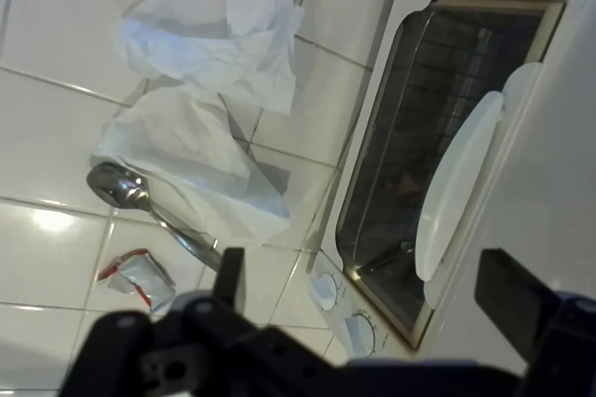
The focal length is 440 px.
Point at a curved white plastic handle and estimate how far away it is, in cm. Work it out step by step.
Pixel: (456, 174)
Endpoints: (417, 272), (489, 92)
Apparent size = √((489 - 417)² + (272 - 92)²) = 194 px
Physical size ≈ 14.0 cm
Distance from the camera = focal length · physical size / apparent size = 440 · 14.0 / 194 = 31.8 cm
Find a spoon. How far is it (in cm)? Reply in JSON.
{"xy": [118, 185], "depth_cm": 39.4}
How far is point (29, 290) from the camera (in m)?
0.432
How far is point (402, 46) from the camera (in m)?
0.402
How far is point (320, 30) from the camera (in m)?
0.426
